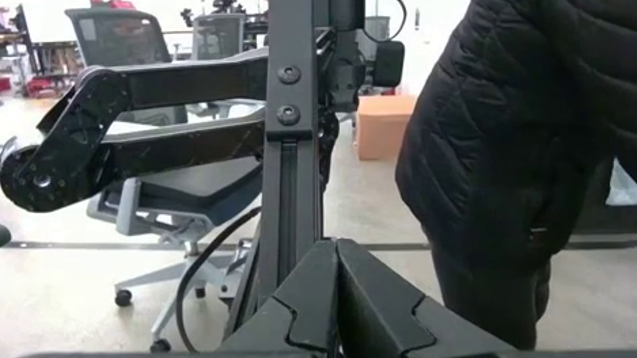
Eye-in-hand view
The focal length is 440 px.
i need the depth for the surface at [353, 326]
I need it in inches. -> 3.3 in.
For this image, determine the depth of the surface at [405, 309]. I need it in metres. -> Somewhere near 0.069 m.
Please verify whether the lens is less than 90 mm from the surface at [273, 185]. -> no
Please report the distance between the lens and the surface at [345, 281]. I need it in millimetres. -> The camera is 89 mm from the surface at [345, 281].
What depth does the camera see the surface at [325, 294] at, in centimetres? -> Looks like 7.5 cm.
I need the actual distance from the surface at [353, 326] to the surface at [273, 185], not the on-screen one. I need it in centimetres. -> My estimate is 9.7 cm.
